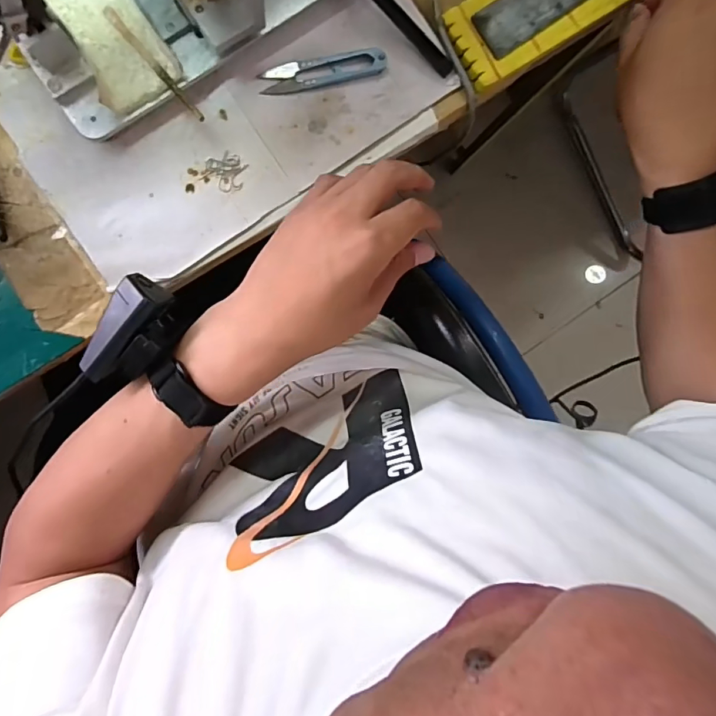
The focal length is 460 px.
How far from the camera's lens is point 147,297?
0.274 metres

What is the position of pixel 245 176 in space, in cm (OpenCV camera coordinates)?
(-9.1, -14.7, 35.7)

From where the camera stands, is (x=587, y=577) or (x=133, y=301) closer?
(x=587, y=577)

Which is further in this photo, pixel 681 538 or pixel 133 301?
pixel 133 301

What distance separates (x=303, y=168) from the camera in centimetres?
36.2

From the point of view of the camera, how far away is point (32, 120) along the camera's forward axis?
324 mm

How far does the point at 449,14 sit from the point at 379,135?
0.111 meters

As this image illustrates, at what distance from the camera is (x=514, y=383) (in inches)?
20.66

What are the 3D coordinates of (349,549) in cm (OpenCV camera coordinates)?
(-0.6, 10.1, 25.8)

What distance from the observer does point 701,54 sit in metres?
0.332

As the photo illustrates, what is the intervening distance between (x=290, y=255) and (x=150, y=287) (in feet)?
0.307

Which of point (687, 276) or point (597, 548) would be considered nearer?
point (597, 548)

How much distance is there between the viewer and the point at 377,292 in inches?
12.08

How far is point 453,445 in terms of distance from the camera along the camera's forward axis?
0.307m

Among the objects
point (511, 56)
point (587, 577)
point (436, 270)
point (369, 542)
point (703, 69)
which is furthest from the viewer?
point (436, 270)

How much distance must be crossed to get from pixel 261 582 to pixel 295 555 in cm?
2.3

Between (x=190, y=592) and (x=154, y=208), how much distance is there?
27.1 cm

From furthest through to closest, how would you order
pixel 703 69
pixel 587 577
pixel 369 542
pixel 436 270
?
pixel 436 270, pixel 703 69, pixel 369 542, pixel 587 577

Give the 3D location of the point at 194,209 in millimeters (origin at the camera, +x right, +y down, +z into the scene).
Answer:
(-131, -118, 351)

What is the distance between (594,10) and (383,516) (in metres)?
0.430

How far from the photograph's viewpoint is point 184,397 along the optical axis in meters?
0.282

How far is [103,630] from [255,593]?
104 mm

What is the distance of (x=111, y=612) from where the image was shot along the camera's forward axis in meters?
0.290
